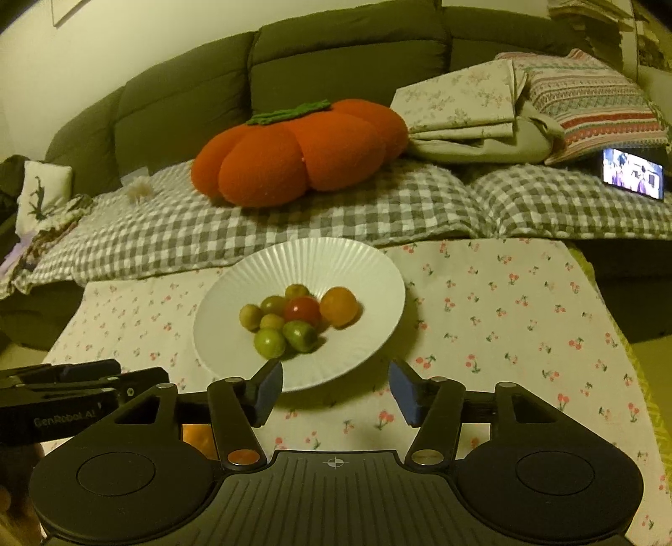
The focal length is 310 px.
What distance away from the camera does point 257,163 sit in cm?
37.7

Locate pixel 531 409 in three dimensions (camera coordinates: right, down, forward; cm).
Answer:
(5.4, 3.3, 7.0)

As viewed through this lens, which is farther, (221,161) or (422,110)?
(422,110)

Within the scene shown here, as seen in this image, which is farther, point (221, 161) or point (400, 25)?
point (400, 25)

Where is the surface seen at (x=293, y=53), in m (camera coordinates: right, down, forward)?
(-0.127, -0.688, 0.716)

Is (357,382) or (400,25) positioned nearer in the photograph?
(357,382)

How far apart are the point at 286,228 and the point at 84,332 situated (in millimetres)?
373

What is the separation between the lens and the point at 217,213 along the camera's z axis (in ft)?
1.489

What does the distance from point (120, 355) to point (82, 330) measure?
0.146m

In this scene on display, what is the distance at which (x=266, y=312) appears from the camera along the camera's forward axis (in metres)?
0.311

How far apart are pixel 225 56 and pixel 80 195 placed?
2.340 ft

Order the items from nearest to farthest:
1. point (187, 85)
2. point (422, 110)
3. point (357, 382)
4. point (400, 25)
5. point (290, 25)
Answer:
1. point (357, 382)
2. point (422, 110)
3. point (400, 25)
4. point (290, 25)
5. point (187, 85)

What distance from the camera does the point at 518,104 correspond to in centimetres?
44.1

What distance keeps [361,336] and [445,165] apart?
1.358 feet

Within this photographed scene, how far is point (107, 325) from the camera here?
15.10 inches

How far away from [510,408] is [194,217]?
1.636ft

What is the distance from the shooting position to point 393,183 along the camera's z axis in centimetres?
44.7

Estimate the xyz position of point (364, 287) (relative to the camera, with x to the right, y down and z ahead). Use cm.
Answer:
(2.8, -0.3, 32.1)

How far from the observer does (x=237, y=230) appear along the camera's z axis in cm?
43.0

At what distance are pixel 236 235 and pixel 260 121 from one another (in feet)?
0.638

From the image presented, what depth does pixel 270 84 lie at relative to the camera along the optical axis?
76.5 centimetres

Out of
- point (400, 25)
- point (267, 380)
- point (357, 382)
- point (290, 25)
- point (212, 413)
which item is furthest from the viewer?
point (290, 25)

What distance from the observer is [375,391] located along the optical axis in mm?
251
